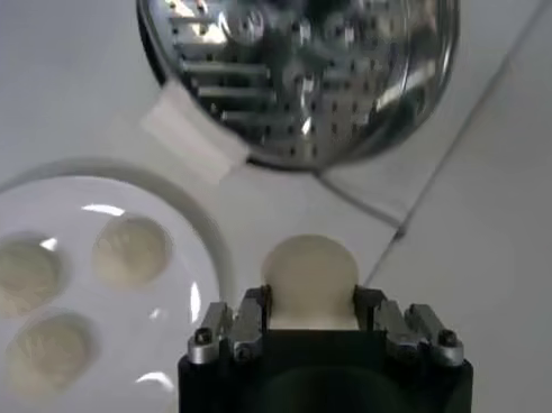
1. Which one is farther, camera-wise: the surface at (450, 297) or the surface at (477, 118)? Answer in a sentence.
Seen from the camera, of the surface at (450, 297) and the surface at (477, 118) the further one is the surface at (477, 118).
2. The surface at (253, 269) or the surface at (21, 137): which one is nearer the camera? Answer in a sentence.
Out of the surface at (253, 269) and the surface at (21, 137), closest to the camera is the surface at (21, 137).
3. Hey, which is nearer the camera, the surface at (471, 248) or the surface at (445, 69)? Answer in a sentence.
Checking the surface at (471, 248) against the surface at (445, 69), the one with less depth is the surface at (445, 69).
